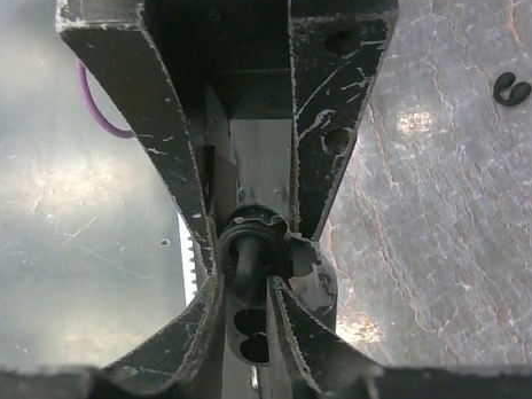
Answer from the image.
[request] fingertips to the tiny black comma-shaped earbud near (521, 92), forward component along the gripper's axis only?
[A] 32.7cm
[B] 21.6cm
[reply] [B]
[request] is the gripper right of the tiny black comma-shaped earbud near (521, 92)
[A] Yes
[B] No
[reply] [B]
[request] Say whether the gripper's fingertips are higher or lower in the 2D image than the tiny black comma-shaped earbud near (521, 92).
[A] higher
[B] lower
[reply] [B]
